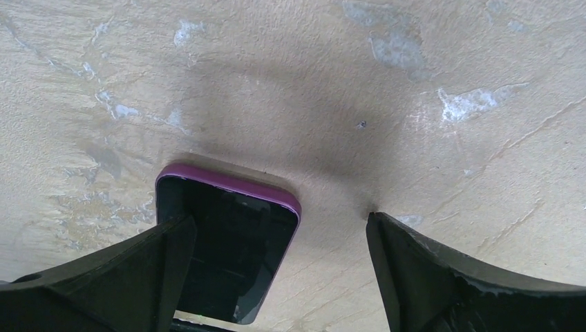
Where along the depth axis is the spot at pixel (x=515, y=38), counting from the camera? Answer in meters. 0.096 m
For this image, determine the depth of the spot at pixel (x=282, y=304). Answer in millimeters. 221 mm
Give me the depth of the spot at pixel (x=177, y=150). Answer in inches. 5.4 in
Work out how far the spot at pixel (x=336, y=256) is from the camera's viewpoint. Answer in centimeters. 17.9 cm
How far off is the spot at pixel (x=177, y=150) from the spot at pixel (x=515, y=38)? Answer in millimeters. 137 mm
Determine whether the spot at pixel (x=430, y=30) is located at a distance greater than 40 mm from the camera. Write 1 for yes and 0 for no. 1
